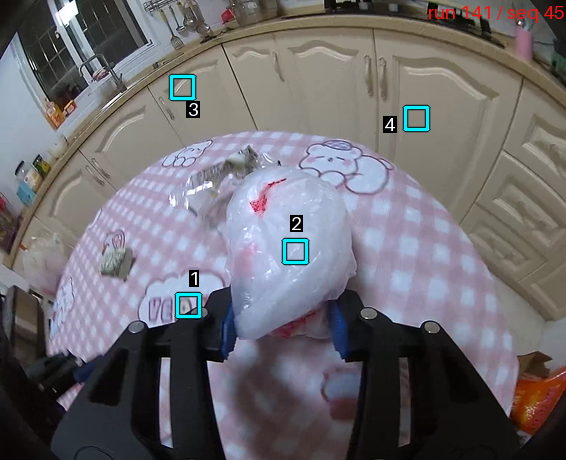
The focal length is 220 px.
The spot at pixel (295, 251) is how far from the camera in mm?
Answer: ~90 mm
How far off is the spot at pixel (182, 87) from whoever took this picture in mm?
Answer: ~836 mm
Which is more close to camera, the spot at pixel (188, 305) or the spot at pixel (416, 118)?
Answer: The spot at pixel (188, 305)
